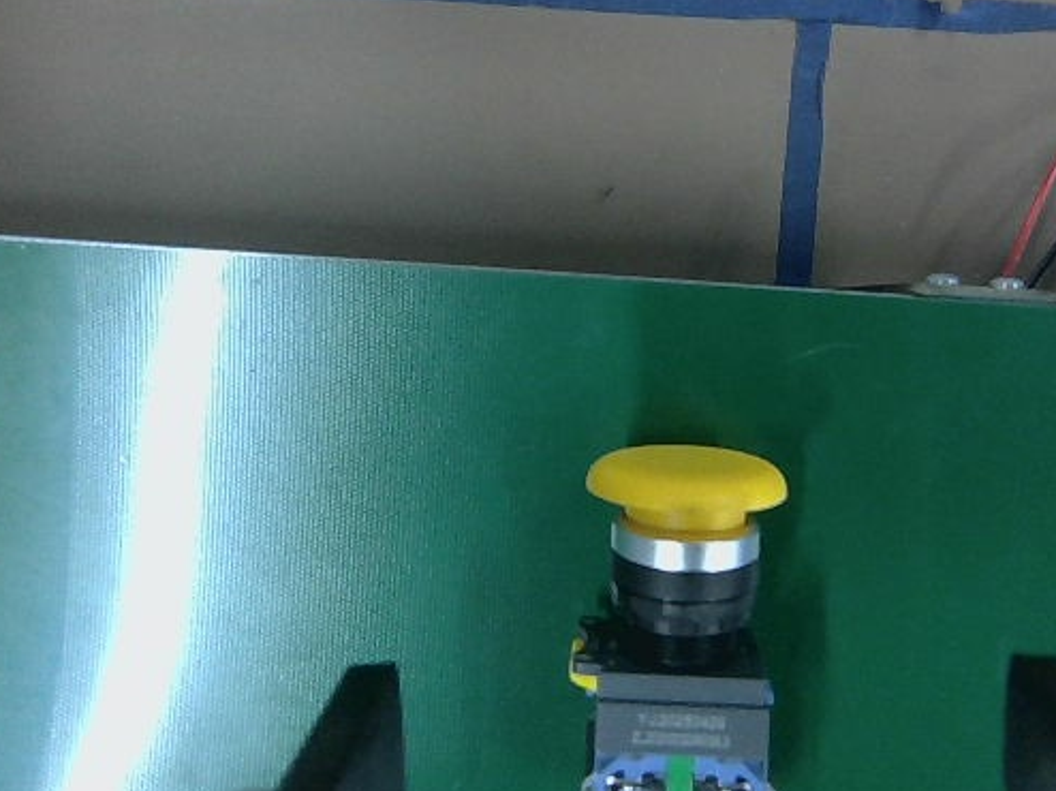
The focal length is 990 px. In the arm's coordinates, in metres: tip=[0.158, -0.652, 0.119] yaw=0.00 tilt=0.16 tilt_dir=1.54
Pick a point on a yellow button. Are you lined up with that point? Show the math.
Yellow button: pixel (678, 490)
Where the gripper would land: (685, 629)
Gap right in the image ≈ 0.000 m
Gap up in the image ≈ 0.027 m
Image right, in the arm's axes = (cos(yaw), sin(yaw)) = (cos(0.00), sin(0.00)) = (1.000, 0.000)
Image up, in the arm's axes = (-sin(yaw), cos(yaw)) = (0.000, 1.000)
Move = gap right · image right + gap up · image up = 0.000 · (1.000, 0.000) + 0.027 · (0.000, 1.000) = (0.000, 0.027) m
Target = tip + move = (0.158, -0.652) + (0.000, 0.027) = (0.158, -0.625) m
Distance to move = √(0.000² + 0.027²) = 0.027 m
Lined up (within 0.02 m)? 0.027 ≥ 0.02, so no
